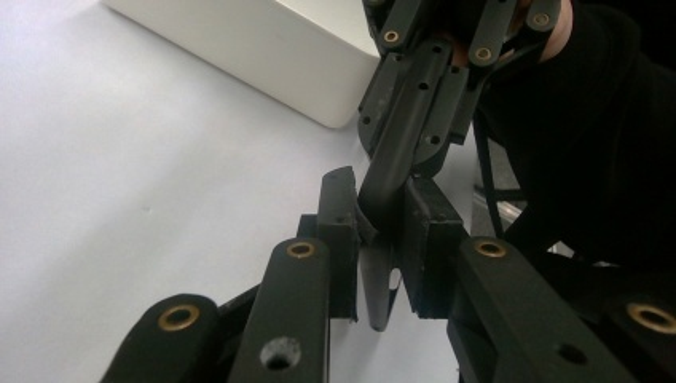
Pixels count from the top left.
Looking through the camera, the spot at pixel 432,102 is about 122 millimeters away.
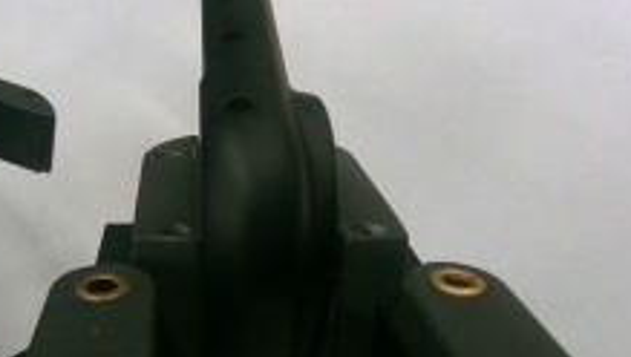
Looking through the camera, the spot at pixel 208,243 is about 73 millimeters away.
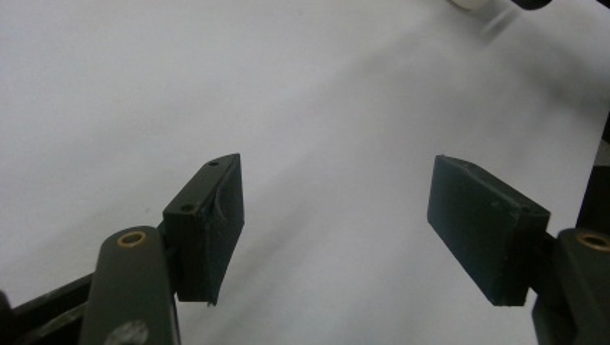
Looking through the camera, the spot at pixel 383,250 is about 167 millimeters away.
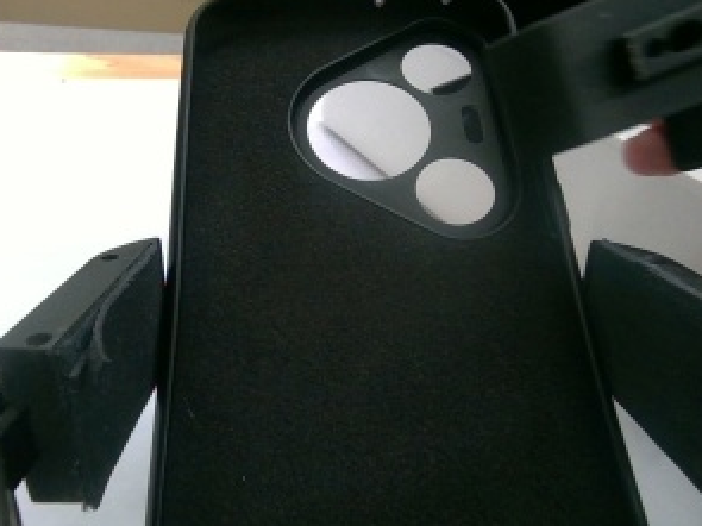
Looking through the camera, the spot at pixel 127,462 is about 155 millimeters away.
